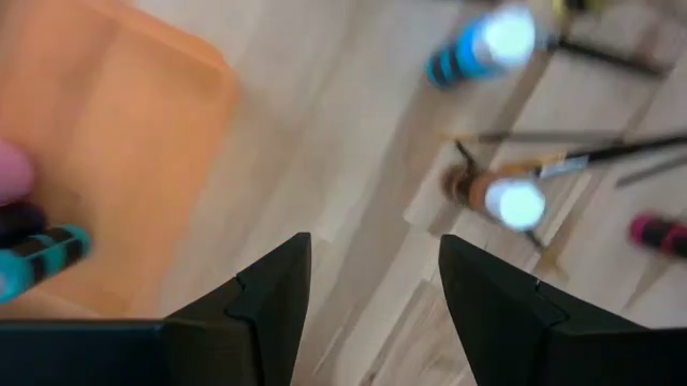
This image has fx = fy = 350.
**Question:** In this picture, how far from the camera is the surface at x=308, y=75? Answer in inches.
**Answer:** approximately 10.7 inches

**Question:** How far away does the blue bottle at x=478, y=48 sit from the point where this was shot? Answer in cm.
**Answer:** approximately 19.6 centimeters

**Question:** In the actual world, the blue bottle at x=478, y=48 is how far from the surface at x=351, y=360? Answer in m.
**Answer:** approximately 0.278 meters

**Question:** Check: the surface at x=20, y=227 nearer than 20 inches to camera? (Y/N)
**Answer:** Y

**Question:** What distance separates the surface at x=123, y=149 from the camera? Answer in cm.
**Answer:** approximately 27.4 centimeters

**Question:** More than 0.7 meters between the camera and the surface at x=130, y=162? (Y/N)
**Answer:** N

